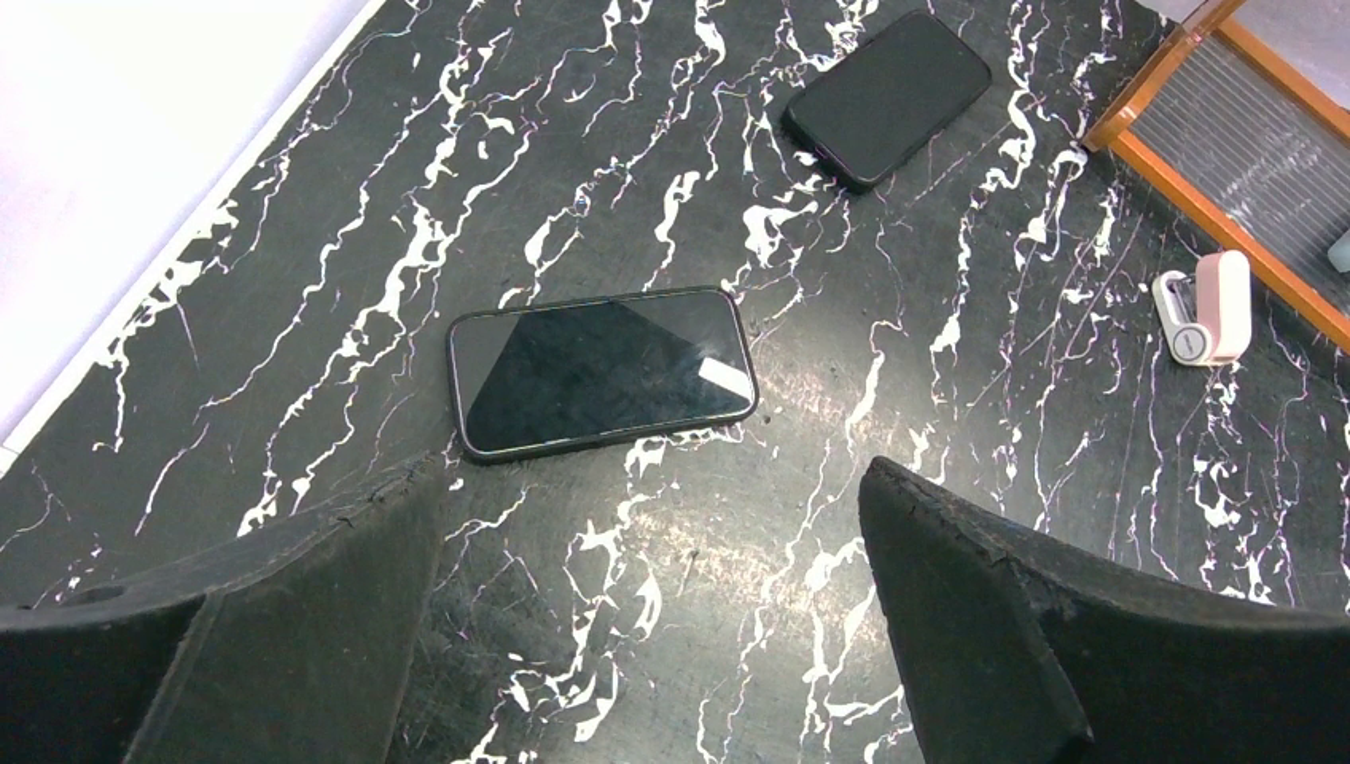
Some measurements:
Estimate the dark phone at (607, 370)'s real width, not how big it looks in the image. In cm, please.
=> I'd say 7.4 cm.
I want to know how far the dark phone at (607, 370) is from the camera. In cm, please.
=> 34.5 cm, roughly.
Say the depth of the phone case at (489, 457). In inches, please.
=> That's 12.7 in.
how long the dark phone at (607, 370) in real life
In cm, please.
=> Looks like 14.9 cm.
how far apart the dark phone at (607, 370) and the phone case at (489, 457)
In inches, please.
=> I'd say 2.8 in.
